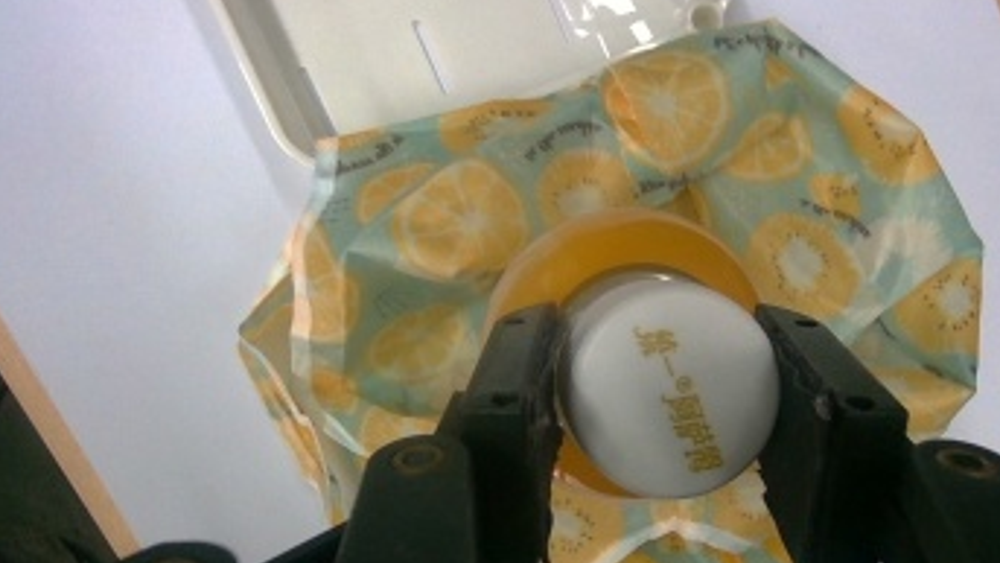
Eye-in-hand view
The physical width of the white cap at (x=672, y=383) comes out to 31 millimeters.
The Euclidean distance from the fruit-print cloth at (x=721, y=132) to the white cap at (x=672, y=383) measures 185 millimeters.
